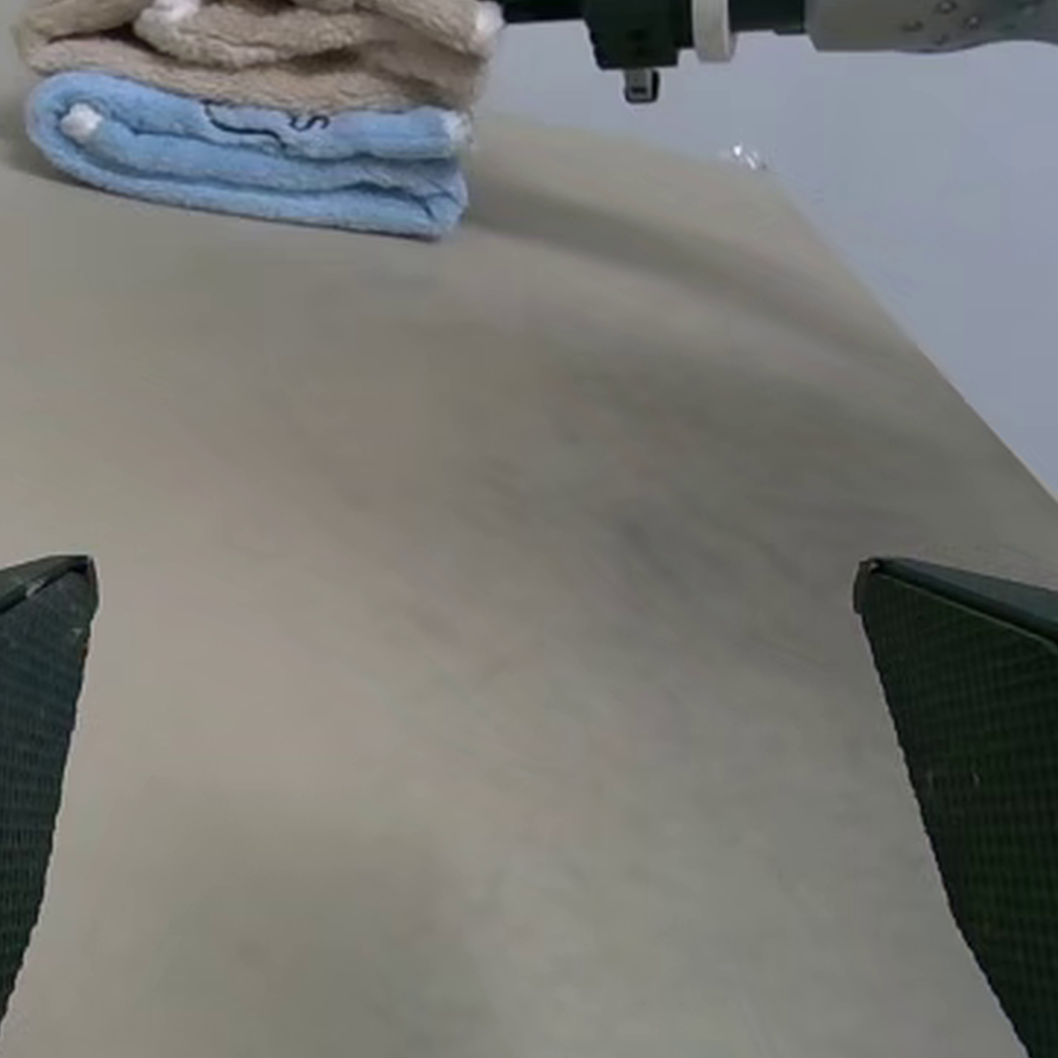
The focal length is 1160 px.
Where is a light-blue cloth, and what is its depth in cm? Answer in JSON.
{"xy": [378, 173], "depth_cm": 37.6}
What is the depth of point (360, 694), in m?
0.189
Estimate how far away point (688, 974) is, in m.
0.160
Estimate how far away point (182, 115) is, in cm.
36.3
